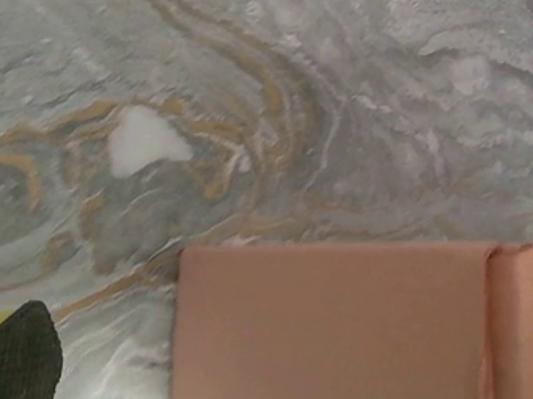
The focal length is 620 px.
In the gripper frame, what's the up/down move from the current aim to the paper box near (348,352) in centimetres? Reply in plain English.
The TCP, moving up or down in the tool frame to center on the paper box near (348,352), needs to go 0.5 centimeters down.
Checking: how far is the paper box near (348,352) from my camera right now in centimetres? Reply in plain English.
From where the picture was taken, the paper box near (348,352) is about 9.9 centimeters away.
